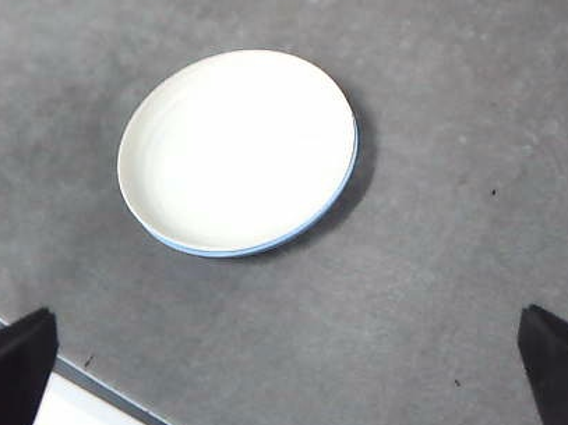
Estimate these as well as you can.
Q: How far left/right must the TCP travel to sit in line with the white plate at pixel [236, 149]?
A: left 4.5cm
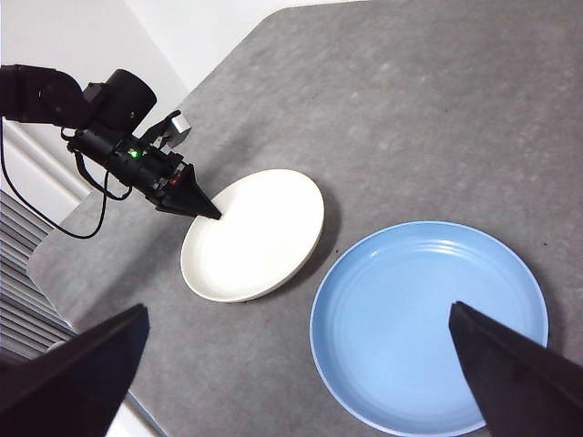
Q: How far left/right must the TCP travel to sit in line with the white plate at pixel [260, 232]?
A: left 4.9cm
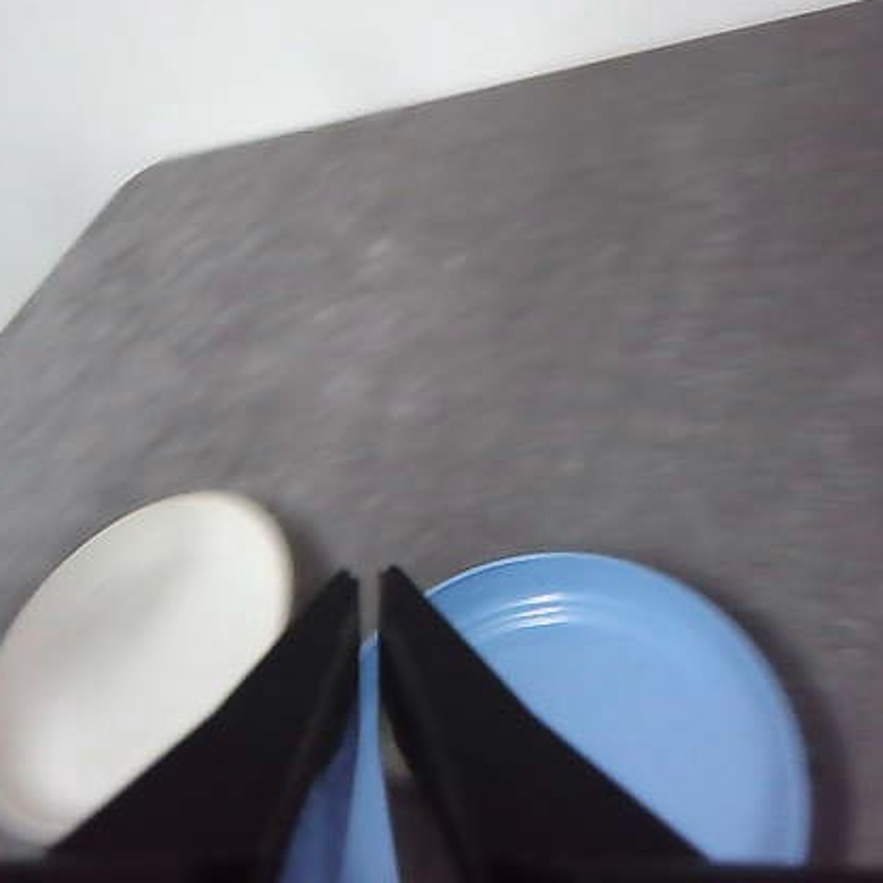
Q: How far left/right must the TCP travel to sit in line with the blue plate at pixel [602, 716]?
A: right 9.6cm
